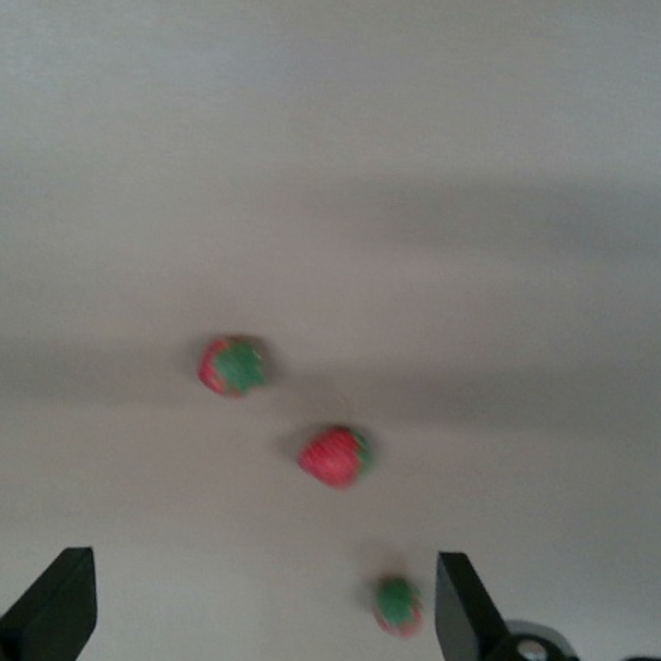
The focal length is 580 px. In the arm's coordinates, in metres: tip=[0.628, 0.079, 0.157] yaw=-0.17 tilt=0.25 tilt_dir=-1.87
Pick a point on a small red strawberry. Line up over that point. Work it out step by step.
Small red strawberry: at (337, 457)
Where the gripper would land: (294, 359)
Offset right in the picture ~ 0.023 m
Offset up in the picture ~ -0.046 m
Picture right, in the arm's axes = (cos(yaw), sin(yaw)) = (cos(-0.17), sin(-0.17)) = (0.986, -0.169)
Picture up, in the arm's axes = (-sin(yaw), cos(yaw)) = (0.169, 0.986)
Move = offset right * picture right + offset up * picture up = 0.023 * (0.986, -0.169) + (-0.046) * (0.169, 0.986) = (0.015, -0.049) m
Target = tip + move = (0.628, 0.079) + (0.015, -0.049) = (0.643, 0.030) m
Length of the move = sqrt(0.015**2 + (-0.049)**2) = 0.051 m
Lined up before the move (within 0.02 m)? 0.051 >= 0.02, so no
